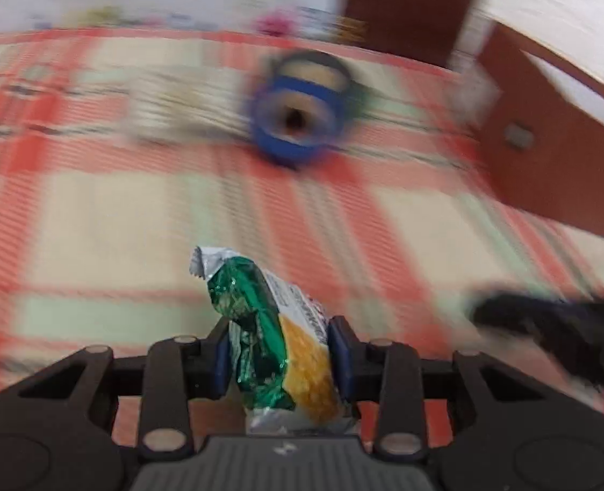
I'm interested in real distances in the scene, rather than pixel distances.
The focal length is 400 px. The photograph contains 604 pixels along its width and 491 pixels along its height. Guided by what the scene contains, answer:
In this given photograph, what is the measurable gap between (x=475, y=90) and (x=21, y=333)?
1.342ft

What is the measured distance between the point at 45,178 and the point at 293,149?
0.15 m

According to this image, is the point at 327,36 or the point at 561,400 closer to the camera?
the point at 561,400

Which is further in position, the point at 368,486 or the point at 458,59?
the point at 458,59

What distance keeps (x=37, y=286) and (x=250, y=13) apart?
0.37m

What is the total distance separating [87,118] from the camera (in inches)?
8.89

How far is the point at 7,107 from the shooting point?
0.693ft

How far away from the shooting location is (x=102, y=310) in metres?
0.15

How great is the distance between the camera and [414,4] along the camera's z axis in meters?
0.42

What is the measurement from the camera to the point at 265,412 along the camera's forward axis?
3.63 inches

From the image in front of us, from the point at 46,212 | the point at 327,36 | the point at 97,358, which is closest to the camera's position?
the point at 97,358

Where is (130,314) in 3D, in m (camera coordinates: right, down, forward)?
(-0.070, 0.029, 0.152)

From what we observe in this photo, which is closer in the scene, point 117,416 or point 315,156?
point 117,416

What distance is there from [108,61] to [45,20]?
0.16 m

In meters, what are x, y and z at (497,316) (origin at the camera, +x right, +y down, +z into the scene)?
(0.087, 0.032, 0.162)

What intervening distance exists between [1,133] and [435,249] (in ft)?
0.93

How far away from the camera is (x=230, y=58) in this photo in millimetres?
328

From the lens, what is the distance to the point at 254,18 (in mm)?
397

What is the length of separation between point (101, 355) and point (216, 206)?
0.423 feet

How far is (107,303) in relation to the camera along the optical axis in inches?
6.00

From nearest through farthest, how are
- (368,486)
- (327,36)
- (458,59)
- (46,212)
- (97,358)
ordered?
(368,486)
(97,358)
(46,212)
(327,36)
(458,59)

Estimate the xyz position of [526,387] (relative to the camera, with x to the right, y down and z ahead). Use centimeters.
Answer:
(4.8, 3.1, 7.2)

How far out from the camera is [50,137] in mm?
206
